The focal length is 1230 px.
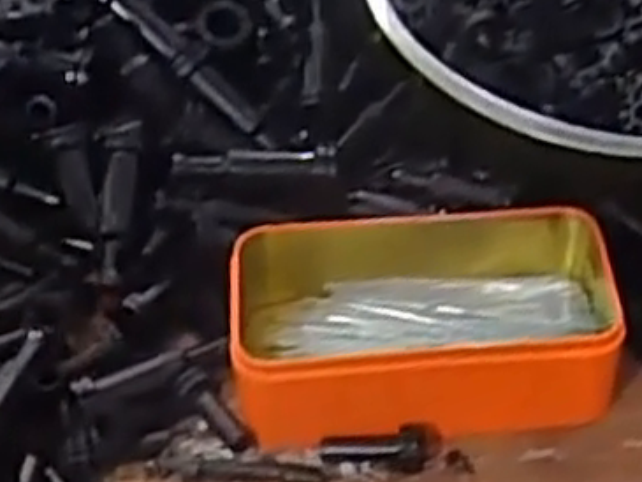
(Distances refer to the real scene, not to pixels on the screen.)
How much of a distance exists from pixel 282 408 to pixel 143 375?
2.19 inches

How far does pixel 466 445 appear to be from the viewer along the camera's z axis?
456 mm

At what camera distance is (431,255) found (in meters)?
0.502

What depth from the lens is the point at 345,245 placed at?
504mm

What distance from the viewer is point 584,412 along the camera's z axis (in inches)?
17.86

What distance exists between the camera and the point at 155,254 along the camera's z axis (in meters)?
0.507

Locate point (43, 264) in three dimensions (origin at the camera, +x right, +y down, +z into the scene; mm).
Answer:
(-117, 10, 529)

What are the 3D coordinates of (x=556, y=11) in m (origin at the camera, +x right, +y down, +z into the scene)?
(0.093, -0.091, 0.488)

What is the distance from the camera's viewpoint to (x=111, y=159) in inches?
20.16

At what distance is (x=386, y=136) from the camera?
55.7 centimetres

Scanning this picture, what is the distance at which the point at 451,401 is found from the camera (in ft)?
1.517

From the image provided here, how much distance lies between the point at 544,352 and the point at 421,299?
0.066 metres

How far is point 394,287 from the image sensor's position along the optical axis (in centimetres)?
50.4

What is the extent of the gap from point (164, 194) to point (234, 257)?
0.049 metres

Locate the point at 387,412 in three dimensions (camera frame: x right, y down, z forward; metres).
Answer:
(0.026, 0.066, 0.470)

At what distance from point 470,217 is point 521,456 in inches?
3.91

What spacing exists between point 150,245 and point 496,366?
0.154 m
